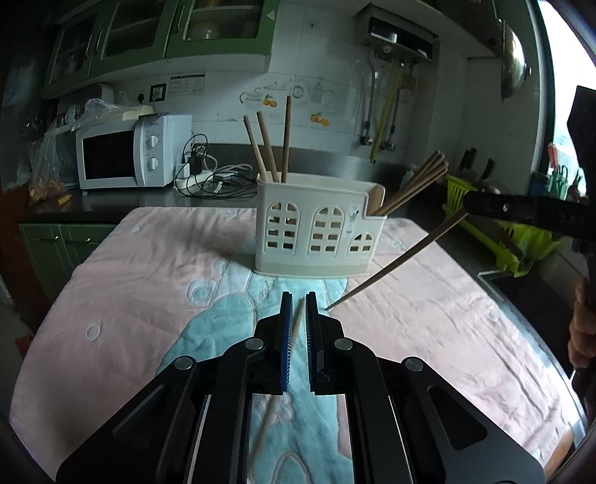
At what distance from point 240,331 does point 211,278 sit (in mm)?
107

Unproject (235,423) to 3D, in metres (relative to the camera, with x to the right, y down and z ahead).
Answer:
(-0.017, 0.047, 0.043)

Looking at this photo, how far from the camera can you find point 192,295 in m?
0.279

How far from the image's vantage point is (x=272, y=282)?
334mm

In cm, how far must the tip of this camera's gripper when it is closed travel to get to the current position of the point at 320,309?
17.4

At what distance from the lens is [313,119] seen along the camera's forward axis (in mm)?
967

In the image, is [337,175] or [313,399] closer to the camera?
[313,399]

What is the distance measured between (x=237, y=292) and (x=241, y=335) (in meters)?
0.073

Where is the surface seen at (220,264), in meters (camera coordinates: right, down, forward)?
(-0.127, 0.038, 0.348)

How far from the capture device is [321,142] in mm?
1025

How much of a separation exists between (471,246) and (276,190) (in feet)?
2.242

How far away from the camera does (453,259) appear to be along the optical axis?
50.5 centimetres

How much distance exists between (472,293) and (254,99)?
1057 mm

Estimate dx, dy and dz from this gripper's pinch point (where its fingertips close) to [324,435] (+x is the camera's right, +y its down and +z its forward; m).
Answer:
(0.022, 0.139, 0.019)

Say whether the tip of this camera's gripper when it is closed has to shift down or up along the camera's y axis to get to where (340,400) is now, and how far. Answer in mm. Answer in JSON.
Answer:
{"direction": "down", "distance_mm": 122}

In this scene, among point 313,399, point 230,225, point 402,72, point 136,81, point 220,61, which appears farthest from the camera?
point 402,72

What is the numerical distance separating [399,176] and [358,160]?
0.261 m

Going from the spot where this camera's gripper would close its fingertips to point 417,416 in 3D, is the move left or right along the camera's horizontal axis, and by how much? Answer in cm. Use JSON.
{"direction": "right", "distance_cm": 3.5}

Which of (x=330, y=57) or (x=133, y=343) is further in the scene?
(x=330, y=57)

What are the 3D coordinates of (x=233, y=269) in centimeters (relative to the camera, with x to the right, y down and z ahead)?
(-10.4, 4.5, 34.3)

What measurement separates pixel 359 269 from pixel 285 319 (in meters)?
0.291

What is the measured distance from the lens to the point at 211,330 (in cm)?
23.7

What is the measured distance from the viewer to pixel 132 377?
0.154 m

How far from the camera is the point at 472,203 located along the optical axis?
13.8cm

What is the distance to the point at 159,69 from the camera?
60.2 centimetres

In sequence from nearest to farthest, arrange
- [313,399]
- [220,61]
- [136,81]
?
[313,399] → [220,61] → [136,81]
